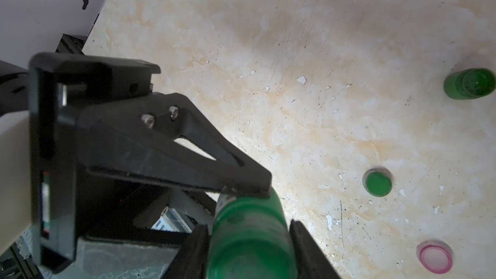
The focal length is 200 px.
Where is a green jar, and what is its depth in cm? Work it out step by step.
Position in the image: (251, 271)
Edge pixels: (208, 255), (292, 244)
Span in the image = √((292 − 208)² + (255 − 244)²) = 85 px
Actual span ≈ 3.0 cm
Depth = focal length × actual span / span in the image = 200 × 3.0 / 85 = 7.1 cm
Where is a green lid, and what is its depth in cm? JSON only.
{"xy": [378, 182], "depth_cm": 27.4}
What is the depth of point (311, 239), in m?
0.081
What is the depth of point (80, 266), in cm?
8.9
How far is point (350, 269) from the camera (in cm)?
29.8
